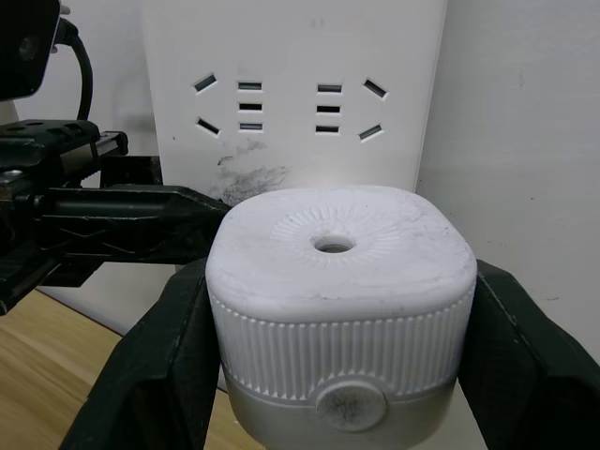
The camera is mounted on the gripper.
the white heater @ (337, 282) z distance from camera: 6.6 centimetres.
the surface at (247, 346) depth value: 6.8 centimetres.
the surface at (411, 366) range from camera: 6.8 centimetres.
